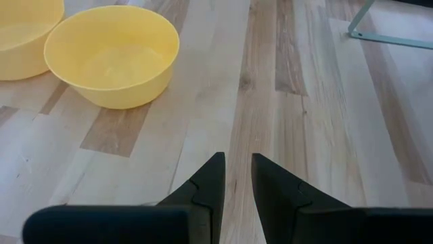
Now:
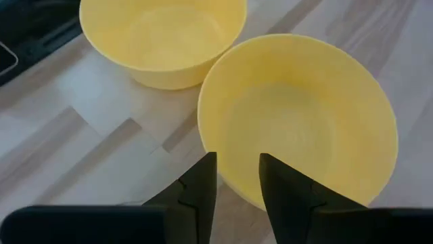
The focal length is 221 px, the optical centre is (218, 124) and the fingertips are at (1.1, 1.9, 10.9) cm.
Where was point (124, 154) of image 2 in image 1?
[8, 129]
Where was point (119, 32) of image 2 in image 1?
out of view
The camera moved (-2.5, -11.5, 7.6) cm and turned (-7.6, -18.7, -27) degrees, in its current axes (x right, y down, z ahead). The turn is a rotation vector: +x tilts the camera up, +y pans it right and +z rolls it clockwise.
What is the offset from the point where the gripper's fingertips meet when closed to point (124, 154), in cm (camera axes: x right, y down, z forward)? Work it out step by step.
Same point in image 1: (8, 129)
Lens distortion: small
Without the rotation = (8, 129) rotated by (7.6, 18.7, 27) degrees = (132, 37)
Disparity in y = 37 - 154 = -117 px
Pixels from centre = 37 - 124 = -87 px
Depth = (focal length * move down - pixels from centre * move ahead) / disparity = (221 * (-11.5) - (-87) * 7.6) / (-117) = (-2541.5 - (-661.2)) / (-117) = -1880.3 / (-117) = 16.1 cm
Right of the camera = (x - centre x) * depth / focal length = (124 - 218) * 16.1 / 221 = -6.8 cm
Down from the camera = (y - centre y) * depth / focal length = (154 - 124) * 16.1 / 221 = 2.2 cm
Offset = (right, down, depth) - fingertips = (-6.8, 2.2, 16.1) - (1.1, 1.9, 10.9) = (-7.9, 0.3, 5.2) cm
Between the fingers? no
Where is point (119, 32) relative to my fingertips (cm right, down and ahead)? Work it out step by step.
Same point in image 1: out of view, so can't triangulate
Estimated depth ~ 17.5 cm
Right of the camera = (x - centre x) * depth / focal length = (119 - 218) * 17.5 / 221 = -7.8 cm
Down from the camera = (y - centre y) * depth / focal length = (32 - 124) * 17.5 / 221 = -7.3 cm
Offset = (right, down, depth) - fingertips = (-7.8, -7.3, 17.5) - (1.1, 1.9, 10.9) = (-8.9, -9.2, 6.6) cm
Between the fingers? no
